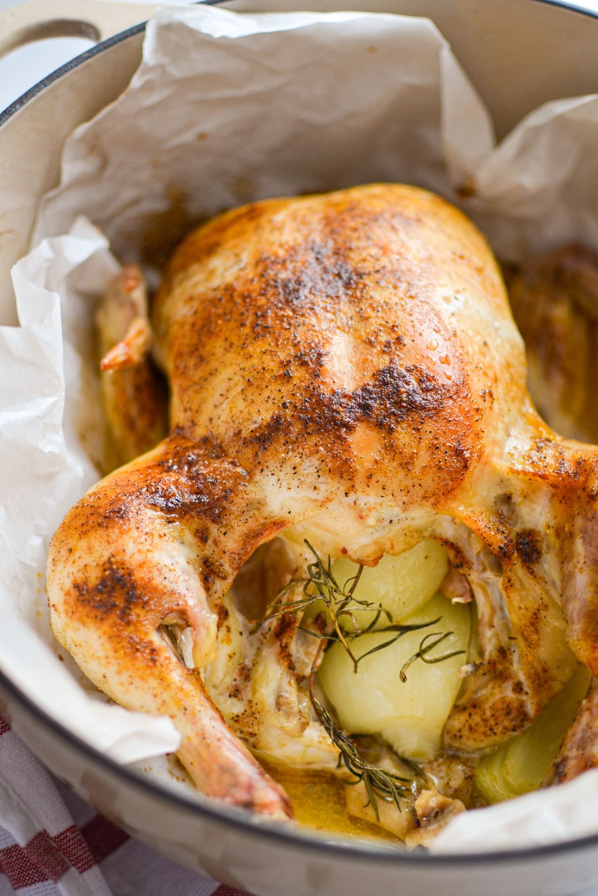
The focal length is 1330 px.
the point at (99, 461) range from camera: 47.9cm
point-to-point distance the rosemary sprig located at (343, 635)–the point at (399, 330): 9.9cm
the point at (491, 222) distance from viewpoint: 53.0cm
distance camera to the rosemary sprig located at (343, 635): 42.4cm
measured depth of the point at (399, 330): 41.5cm
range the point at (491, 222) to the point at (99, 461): 18.4cm
